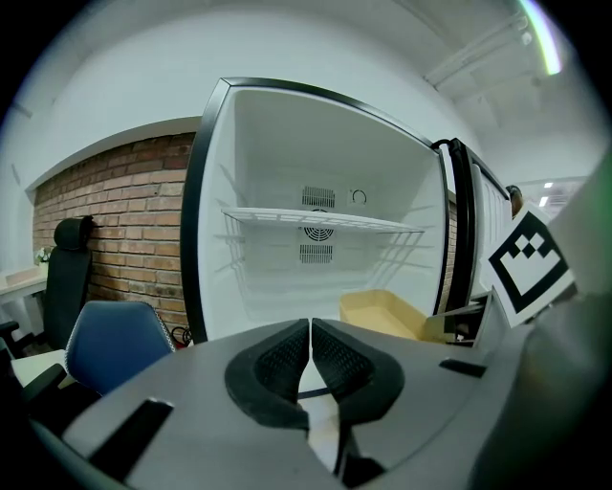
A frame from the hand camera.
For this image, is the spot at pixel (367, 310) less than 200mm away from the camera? Nope
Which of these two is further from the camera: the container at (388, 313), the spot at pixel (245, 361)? The container at (388, 313)
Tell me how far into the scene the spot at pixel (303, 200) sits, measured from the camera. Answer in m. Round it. ~0.36m
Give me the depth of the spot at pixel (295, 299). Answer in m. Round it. ~0.38m
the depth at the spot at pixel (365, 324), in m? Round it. ~0.21m
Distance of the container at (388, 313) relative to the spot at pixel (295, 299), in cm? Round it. ~24cm
